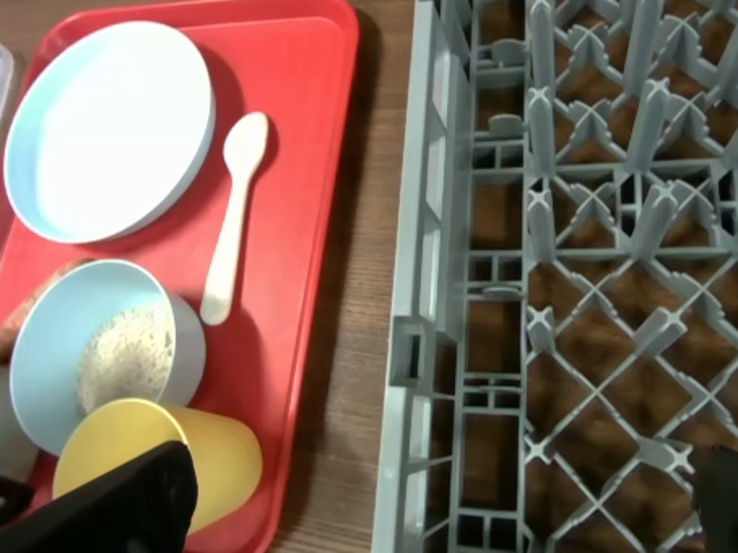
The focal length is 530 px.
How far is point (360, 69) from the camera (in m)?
0.383
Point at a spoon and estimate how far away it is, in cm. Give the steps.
Location: (246, 140)
Endpoints: (207, 322), (252, 112)
Apparent size = √((252 - 207)² + (322 - 112)²) = 215 px
True size ≈ 15.5 cm
Depth = focal length · true size / apparent size = 530 · 15.5 / 215 = 38.2 cm
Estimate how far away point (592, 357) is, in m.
0.294
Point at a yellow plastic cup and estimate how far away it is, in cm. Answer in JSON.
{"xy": [130, 425], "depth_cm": 27.1}
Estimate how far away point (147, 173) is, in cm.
39.5
